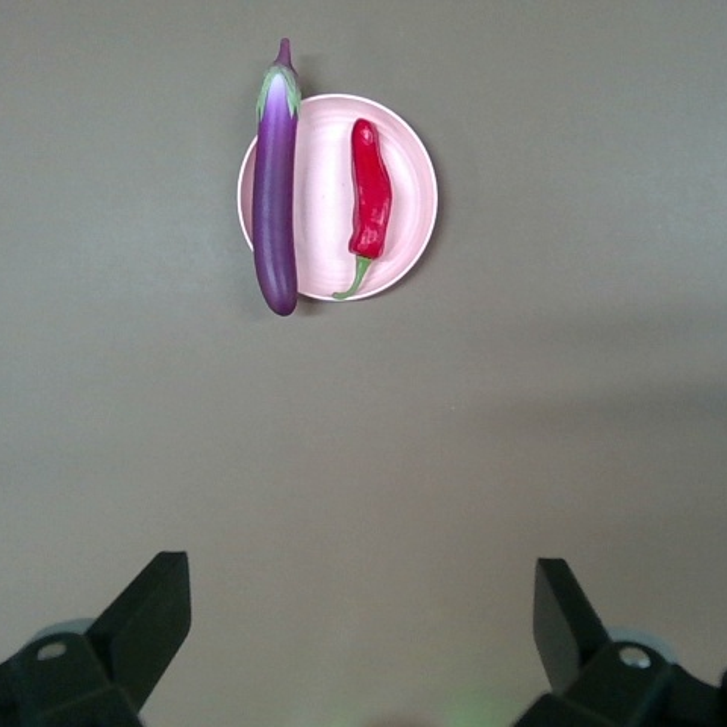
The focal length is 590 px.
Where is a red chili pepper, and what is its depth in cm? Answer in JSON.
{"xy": [373, 188], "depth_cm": 56.1}
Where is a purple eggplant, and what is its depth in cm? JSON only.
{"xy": [279, 102], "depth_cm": 52.7}
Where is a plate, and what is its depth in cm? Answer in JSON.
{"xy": [323, 150], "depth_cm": 58.8}
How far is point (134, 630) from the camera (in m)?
0.120
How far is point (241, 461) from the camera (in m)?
0.650
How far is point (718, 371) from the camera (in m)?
0.618
